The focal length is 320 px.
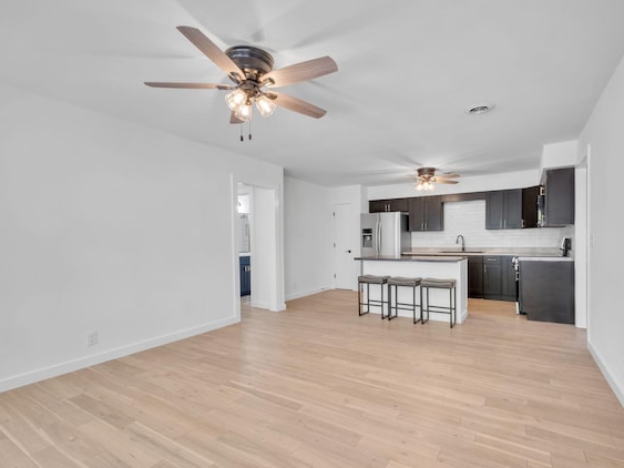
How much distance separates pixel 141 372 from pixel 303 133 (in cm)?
304

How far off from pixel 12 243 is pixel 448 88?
393 centimetres

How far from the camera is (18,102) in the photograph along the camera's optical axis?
114 inches

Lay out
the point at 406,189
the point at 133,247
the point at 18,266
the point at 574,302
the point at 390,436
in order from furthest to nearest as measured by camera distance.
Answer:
1. the point at 406,189
2. the point at 574,302
3. the point at 133,247
4. the point at 18,266
5. the point at 390,436

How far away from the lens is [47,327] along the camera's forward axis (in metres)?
3.03

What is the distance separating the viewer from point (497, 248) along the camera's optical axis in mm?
6526

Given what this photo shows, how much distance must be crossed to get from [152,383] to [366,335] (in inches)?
96.1

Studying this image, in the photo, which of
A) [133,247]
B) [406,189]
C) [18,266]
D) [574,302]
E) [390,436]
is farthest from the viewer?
[406,189]

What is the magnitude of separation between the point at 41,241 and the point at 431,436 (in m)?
3.55

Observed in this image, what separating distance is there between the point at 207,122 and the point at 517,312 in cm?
527

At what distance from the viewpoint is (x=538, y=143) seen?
4.26m

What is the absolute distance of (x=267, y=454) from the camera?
1921 mm

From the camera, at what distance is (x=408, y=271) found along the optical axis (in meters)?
5.15

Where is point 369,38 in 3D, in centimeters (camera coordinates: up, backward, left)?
(123, -203, -36)

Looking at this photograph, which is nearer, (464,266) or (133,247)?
(133,247)

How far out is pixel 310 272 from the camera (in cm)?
733

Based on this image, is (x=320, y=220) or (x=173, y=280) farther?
(x=320, y=220)

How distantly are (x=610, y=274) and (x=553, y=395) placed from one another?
1.09 m

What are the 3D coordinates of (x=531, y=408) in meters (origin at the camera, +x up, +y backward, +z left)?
(-1.27, -2.30, -1.60)

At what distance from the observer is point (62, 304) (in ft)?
10.3

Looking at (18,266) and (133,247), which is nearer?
(18,266)

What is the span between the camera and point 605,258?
106 inches

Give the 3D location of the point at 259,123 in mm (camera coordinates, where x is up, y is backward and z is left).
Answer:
(1223, -3629, 572)
